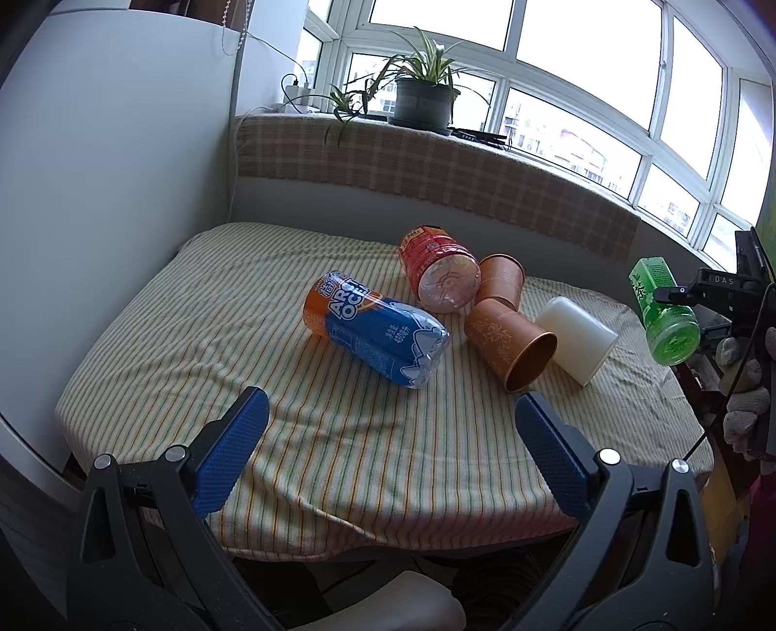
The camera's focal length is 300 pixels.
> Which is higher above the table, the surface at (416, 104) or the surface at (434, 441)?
surface at (416, 104)
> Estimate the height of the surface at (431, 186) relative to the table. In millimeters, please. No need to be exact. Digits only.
91
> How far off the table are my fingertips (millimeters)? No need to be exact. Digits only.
103
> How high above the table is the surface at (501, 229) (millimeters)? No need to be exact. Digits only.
42
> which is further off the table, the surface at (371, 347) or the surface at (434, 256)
surface at (434, 256)
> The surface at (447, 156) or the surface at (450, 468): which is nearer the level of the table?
surface at (450, 468)
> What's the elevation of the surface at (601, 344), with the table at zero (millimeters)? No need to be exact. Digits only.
65
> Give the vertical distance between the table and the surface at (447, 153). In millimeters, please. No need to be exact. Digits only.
162
